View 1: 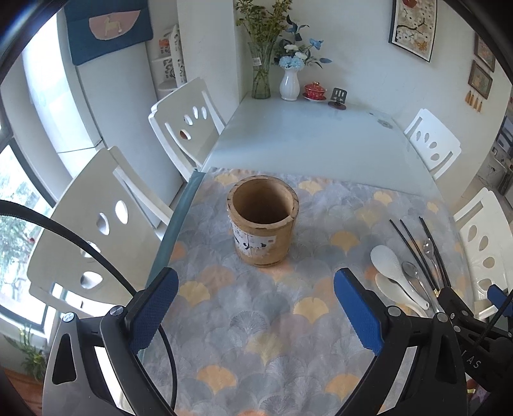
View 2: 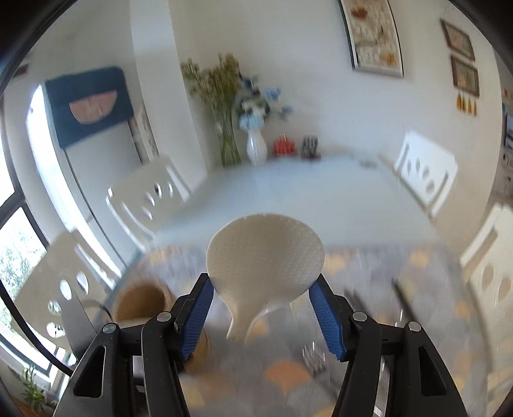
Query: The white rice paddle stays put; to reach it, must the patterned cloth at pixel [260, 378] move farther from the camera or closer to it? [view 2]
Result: closer
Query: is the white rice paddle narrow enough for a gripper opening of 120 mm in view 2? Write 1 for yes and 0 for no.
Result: 1
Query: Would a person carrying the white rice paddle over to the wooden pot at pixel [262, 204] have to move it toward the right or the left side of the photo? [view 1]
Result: left
